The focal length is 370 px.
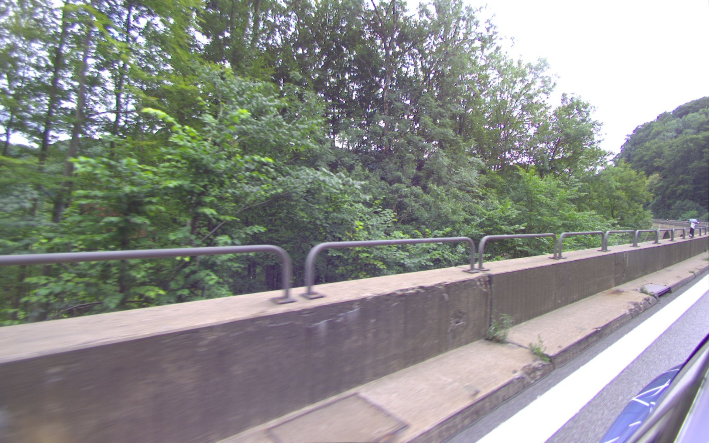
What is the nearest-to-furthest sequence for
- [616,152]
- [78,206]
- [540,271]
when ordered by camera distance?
[540,271], [78,206], [616,152]

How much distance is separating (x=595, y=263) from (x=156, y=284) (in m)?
8.22

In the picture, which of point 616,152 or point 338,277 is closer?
point 338,277

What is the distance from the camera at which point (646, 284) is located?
7.12 m

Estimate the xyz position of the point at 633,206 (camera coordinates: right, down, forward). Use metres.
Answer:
(27.90, -1.03, 35.98)

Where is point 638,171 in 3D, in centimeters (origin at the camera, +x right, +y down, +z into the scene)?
(2820, -428, 3578)

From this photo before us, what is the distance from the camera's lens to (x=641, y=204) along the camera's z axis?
34.7 metres

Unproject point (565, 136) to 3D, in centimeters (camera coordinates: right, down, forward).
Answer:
(1586, -575, 2699)

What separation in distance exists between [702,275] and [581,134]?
20.3 meters

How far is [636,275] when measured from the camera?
27.5ft

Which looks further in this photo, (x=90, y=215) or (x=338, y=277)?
(x=338, y=277)

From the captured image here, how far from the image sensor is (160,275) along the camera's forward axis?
276 inches

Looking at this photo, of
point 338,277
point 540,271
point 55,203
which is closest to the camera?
point 540,271

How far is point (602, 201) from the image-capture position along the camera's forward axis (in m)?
38.4

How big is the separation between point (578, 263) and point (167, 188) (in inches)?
291

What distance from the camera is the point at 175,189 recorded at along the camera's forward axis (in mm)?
7112

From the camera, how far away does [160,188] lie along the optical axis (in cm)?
688

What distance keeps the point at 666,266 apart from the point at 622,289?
5.15 m

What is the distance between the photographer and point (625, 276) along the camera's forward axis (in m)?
7.81

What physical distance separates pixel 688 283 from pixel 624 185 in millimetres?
31930

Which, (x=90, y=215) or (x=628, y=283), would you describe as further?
(x=628, y=283)

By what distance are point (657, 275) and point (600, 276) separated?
3.97m

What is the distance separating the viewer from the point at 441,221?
13.0 meters
